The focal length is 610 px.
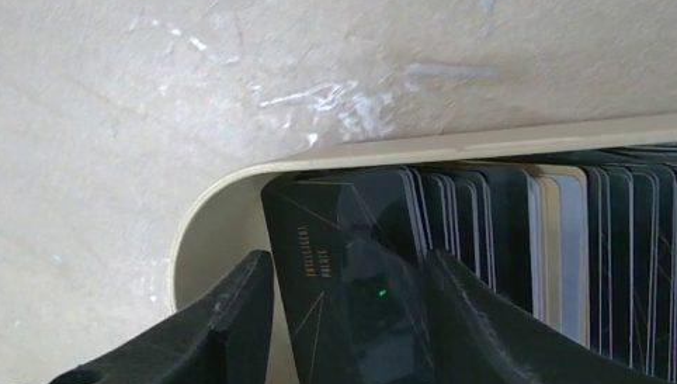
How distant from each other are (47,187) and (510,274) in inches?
6.96

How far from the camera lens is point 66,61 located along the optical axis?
21.8cm

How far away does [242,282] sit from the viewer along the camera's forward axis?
0.117 m

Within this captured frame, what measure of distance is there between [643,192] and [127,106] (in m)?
0.164

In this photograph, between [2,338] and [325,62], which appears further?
[2,338]

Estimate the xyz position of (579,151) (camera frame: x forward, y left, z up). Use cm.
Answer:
(14.7, -5.9, 1.0)

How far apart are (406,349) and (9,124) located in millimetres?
176

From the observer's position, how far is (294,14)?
182 mm

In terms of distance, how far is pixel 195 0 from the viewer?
194 millimetres

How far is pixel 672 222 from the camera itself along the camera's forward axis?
0.433 feet

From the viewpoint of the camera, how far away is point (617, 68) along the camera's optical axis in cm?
15.2

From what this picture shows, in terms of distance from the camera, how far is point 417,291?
0.498ft

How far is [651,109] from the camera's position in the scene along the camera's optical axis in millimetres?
151

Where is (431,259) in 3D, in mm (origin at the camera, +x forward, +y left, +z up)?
(132, -20, -15)

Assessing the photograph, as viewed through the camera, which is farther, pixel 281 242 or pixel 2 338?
pixel 2 338

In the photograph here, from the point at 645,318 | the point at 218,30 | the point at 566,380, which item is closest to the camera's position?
the point at 566,380

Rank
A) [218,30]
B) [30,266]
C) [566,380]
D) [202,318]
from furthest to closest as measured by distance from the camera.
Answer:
[30,266]
[218,30]
[202,318]
[566,380]

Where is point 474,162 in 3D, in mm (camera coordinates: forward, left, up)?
(146, -33, 7)

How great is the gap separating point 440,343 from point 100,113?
156mm

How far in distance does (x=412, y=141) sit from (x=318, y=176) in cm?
3.1

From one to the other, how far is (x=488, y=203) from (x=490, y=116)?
34mm

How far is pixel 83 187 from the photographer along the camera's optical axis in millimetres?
226

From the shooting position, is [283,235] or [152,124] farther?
[152,124]
